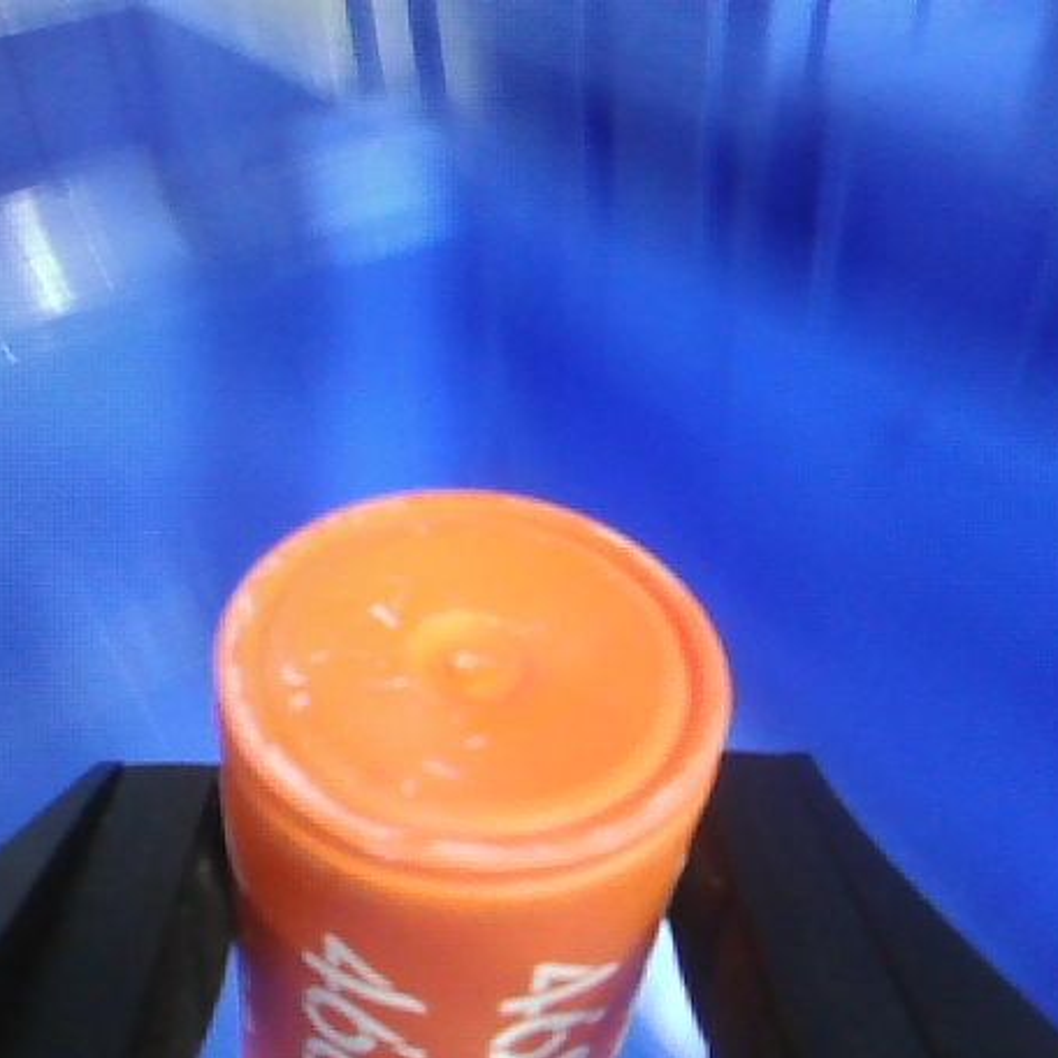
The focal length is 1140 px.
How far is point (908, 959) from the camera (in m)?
0.08
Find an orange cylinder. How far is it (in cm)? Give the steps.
Pixel: (472, 690)
Opposite edges: (223, 802), (701, 802)
Span in the image = 701 − 223 = 478 px
Real span ≈ 3.7 cm
Depth = focal length × real span ÷ span in the image = 1140 × 3.7 ÷ 478 = 8.8 cm
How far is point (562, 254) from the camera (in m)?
0.39
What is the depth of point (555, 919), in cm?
8.4
